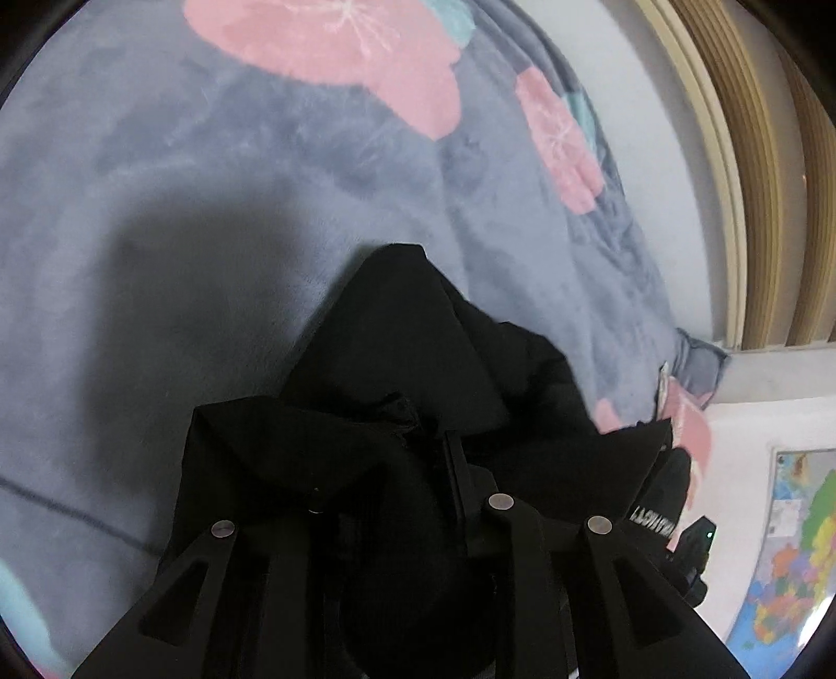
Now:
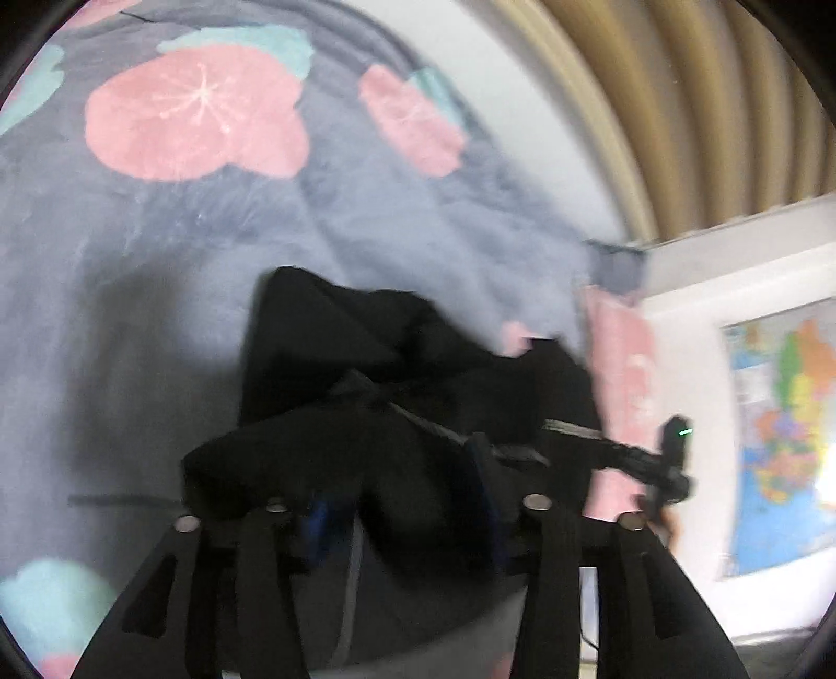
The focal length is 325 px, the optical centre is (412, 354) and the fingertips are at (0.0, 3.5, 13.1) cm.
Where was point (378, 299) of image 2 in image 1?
[506, 332]
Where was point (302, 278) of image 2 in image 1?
[426, 268]
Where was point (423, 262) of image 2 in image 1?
[551, 303]
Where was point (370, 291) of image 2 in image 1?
[496, 319]
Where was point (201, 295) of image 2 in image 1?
[261, 243]
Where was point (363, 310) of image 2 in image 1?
[484, 338]
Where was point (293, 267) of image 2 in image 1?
[421, 248]
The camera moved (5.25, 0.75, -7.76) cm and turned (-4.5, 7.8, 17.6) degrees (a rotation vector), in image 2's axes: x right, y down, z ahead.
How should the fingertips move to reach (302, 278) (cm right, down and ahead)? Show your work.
Same point in image 1: (426, 268)
Lens distortion: too large to triangulate
Depth by eye ~ 23.0 cm
Right of the camera ~ -8.3 cm
Down from the camera ~ -5.7 cm
Offset = (right, down, depth) - fingertips = (-8.3, -5.7, 23.0) - (0.0, 3.5, 13.1) = (-8.3, -9.2, 9.9) cm
Would the fingertips close on that exact spot? no
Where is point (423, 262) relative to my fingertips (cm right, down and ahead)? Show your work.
Same point in image 1: (551, 303)
Lens distortion: too large to triangulate
Depth by eye ~ 36.1 cm
Right of the camera ~ 1.2 cm
Down from the camera ~ -10.4 cm
Offset = (right, down, depth) - fingertips = (1.2, -10.4, 36.1) - (0.0, 3.5, 13.1) = (1.2, -13.9, 23.0) cm
Would the fingertips close on that exact spot? no
